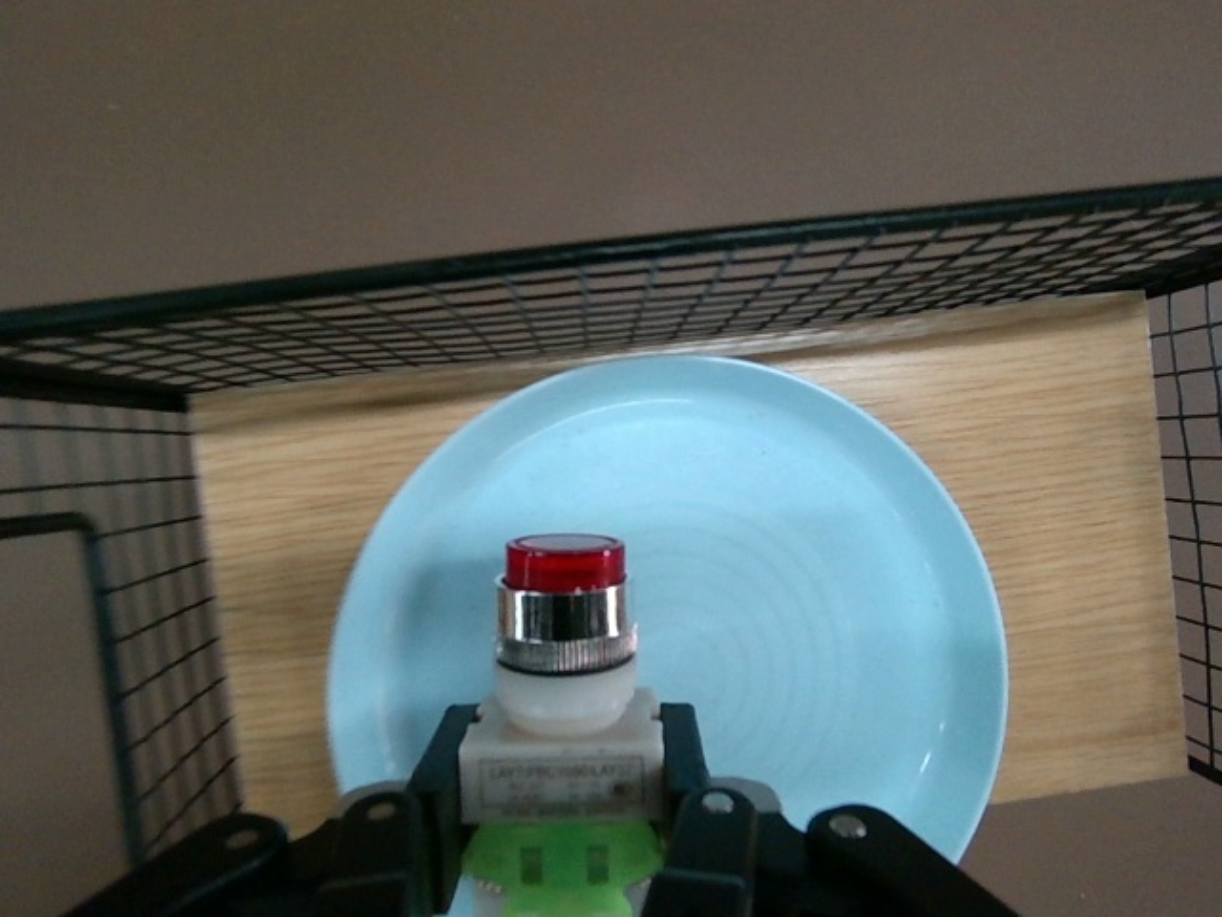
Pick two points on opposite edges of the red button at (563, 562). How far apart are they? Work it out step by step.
True size ≈ 2.3 cm
Endpoints: (506, 562), (623, 562)
Apparent size = 623 - 506 = 117 px
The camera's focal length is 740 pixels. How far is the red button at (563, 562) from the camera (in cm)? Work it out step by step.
Depth = focal length * true size / apparent size = 740 * 2.3 / 117 = 14.5 cm
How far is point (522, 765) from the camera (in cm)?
13.4
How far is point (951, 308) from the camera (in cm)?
24.6
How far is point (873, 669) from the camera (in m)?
0.23
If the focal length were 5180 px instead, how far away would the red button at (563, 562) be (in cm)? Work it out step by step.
Depth = focal length * true size / apparent size = 5180 * 2.3 / 117 = 101.8 cm
